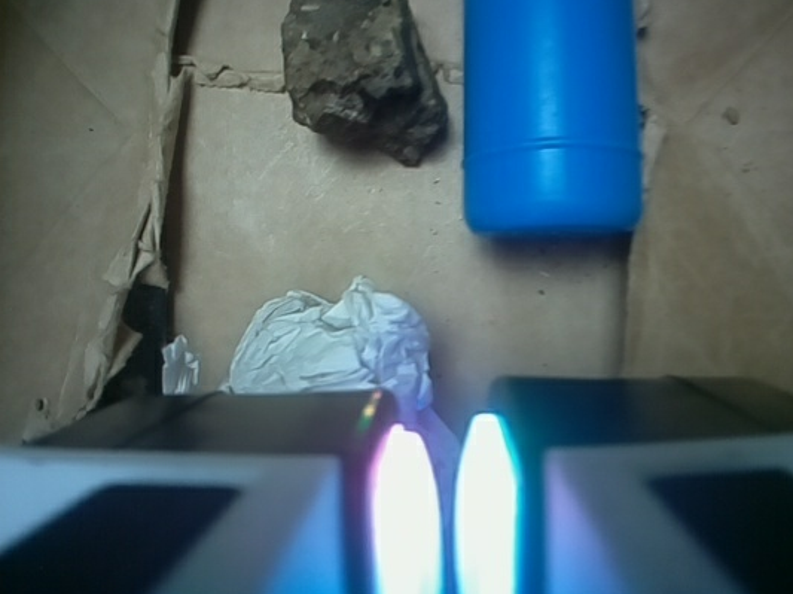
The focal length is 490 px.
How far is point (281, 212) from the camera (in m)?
0.120
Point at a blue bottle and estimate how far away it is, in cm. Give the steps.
Pixel: (551, 104)
Edges: (464, 61), (634, 59)
Size in pixels = sqrt((634 - 464)^2 + (61 - 59)^2) = 170 px
Actual size ≈ 3.2 cm
Distance = focal length * actual size / size in pixels = 490 * 3.2 / 170 = 9.2 cm
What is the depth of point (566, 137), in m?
0.087
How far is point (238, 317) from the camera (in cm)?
12.0
